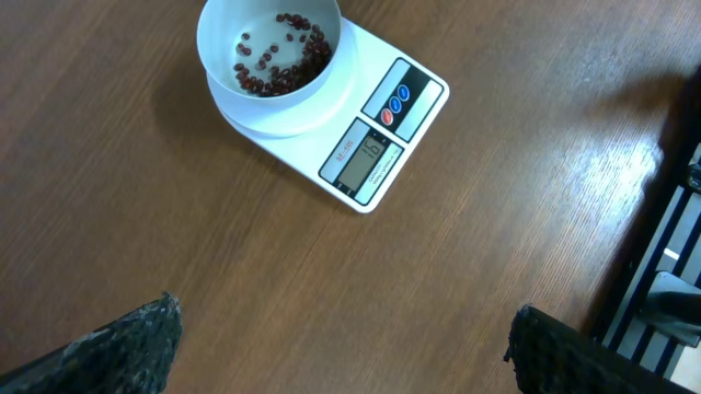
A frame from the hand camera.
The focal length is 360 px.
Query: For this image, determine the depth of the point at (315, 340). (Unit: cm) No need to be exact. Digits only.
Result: 33
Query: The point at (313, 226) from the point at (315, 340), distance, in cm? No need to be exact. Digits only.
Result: 11
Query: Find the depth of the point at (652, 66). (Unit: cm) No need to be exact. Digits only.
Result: 35
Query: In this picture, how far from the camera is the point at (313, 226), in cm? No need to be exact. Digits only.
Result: 35
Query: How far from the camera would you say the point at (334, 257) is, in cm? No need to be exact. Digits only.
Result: 34
